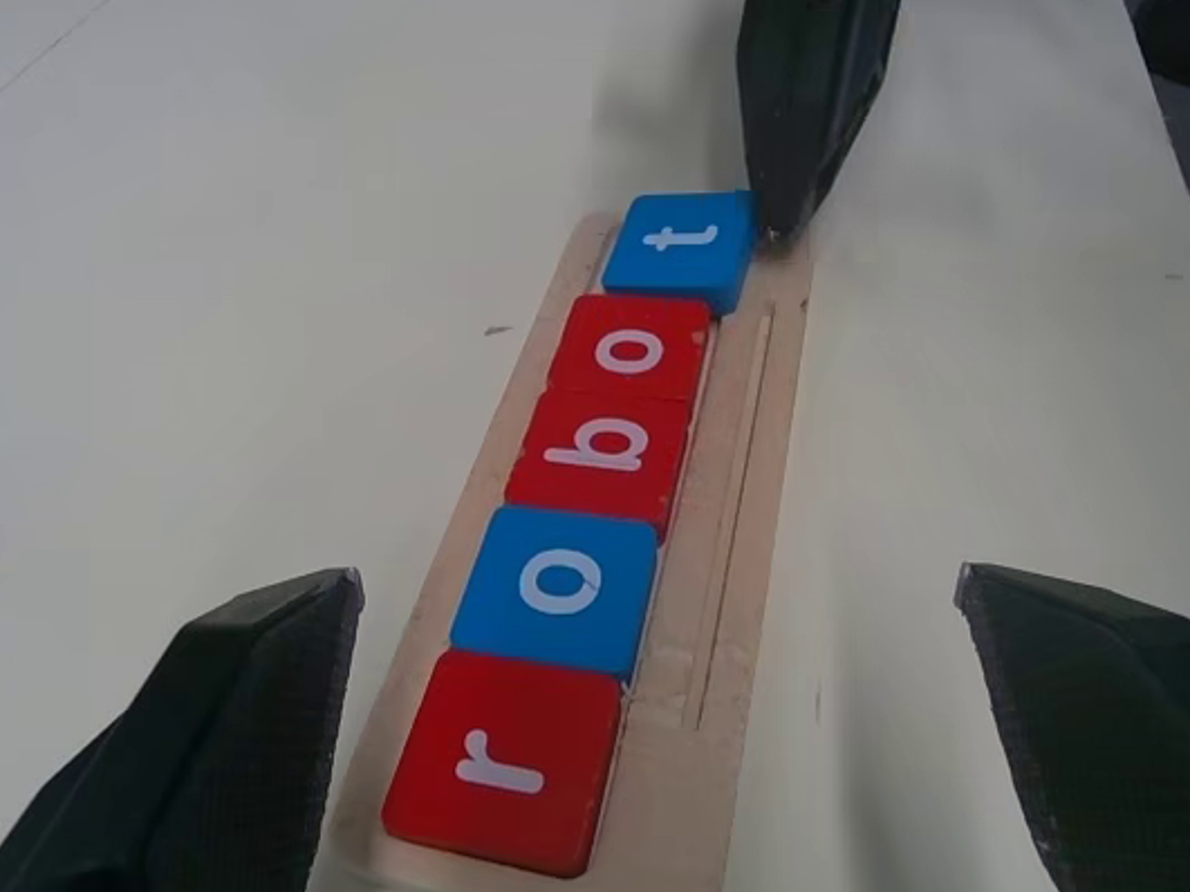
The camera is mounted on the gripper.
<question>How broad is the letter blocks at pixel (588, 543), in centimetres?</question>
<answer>2.8 cm</answer>
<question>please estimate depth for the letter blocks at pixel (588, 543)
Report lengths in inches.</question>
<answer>5.5 in</answer>
